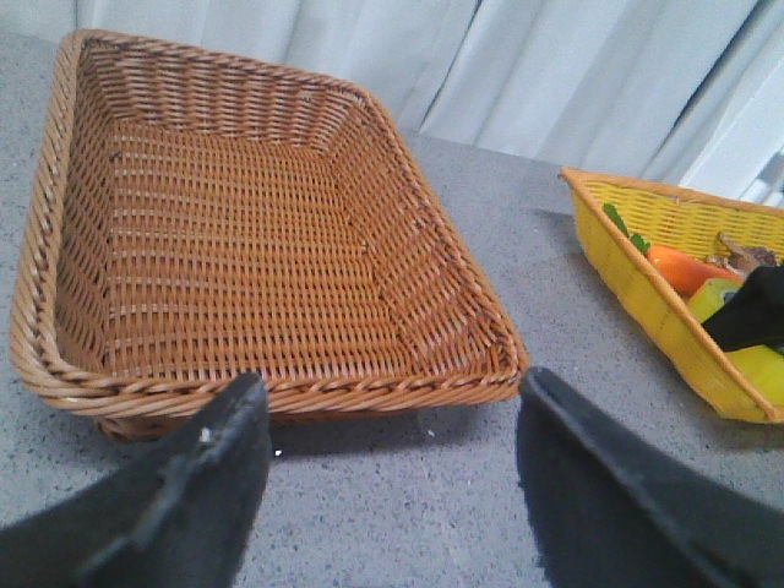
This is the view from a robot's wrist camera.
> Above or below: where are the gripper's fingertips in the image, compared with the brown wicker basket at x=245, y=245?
In the image, the gripper's fingertips are below the brown wicker basket at x=245, y=245.
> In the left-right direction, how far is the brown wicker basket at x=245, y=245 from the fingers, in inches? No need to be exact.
4 in left to line up with the brown wicker basket at x=245, y=245.
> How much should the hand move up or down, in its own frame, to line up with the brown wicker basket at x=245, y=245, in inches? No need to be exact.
For the arm to point straight at the brown wicker basket at x=245, y=245, its up/down shift in gripper coordinates is 2 in down.
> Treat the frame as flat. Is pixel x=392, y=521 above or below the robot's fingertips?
Pixel x=392, y=521 appears below the robot's fingertips in the frame.
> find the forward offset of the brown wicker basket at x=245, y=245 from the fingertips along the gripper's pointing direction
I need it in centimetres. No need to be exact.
28 cm forward.
